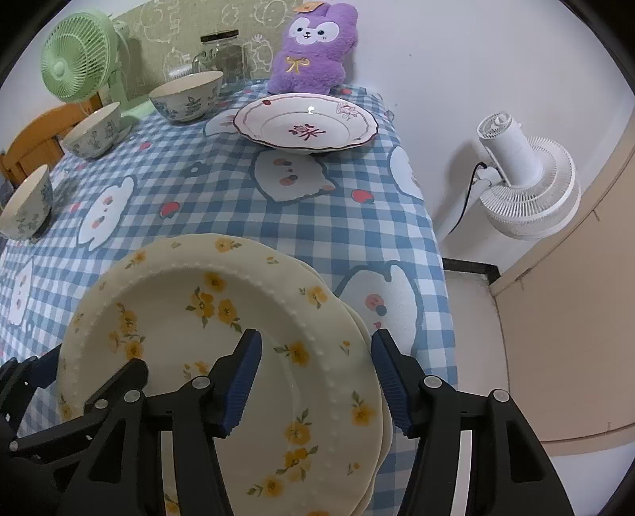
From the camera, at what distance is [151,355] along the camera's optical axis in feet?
0.410

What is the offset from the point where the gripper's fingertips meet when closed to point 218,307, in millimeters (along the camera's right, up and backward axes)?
(-59, 15, -9)

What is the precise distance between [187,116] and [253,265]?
30.9 centimetres

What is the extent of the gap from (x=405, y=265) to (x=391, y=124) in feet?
0.931

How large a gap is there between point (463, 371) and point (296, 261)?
3.445 ft

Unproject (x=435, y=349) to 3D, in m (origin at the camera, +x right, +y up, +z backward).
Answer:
(0.089, -0.057, -0.160)

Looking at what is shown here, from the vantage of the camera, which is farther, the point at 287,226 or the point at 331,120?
the point at 331,120

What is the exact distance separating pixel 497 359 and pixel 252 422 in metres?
1.211

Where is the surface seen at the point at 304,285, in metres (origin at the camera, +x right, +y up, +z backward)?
(-0.006, -0.007, -0.130)

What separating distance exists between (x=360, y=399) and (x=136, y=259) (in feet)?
0.516

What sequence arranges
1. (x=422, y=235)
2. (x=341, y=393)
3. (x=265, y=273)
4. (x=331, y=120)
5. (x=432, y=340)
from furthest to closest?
(x=331, y=120)
(x=422, y=235)
(x=432, y=340)
(x=265, y=273)
(x=341, y=393)

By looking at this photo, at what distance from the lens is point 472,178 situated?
0.423 metres

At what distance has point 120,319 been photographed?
11.9 centimetres

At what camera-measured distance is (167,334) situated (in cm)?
13.2

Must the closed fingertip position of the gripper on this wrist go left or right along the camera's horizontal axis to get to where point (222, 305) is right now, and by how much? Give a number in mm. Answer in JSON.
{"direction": "left", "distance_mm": 57}

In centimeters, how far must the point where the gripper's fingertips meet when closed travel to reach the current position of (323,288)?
2.8

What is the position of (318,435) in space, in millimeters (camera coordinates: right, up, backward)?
(1, -78, -99)

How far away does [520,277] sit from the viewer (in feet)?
2.746

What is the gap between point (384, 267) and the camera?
0.623ft

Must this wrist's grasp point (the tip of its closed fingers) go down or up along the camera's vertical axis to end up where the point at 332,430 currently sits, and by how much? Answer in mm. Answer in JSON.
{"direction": "down", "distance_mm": 36}

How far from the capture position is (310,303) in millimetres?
125

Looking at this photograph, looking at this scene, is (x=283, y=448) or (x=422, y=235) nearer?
(x=283, y=448)

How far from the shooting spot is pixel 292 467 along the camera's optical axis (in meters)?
0.094

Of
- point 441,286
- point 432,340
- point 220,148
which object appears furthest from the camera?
point 220,148

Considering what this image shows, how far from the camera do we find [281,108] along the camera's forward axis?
0.290 meters

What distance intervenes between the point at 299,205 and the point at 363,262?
0.077 meters

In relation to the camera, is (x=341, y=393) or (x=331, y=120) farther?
(x=331, y=120)
